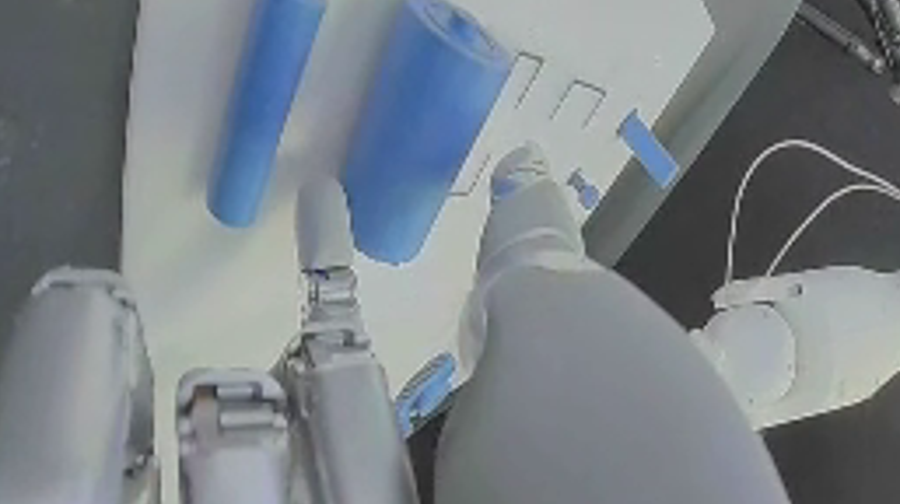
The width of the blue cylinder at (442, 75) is 3.0 cm.
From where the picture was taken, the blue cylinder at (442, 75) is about 11.1 cm away.
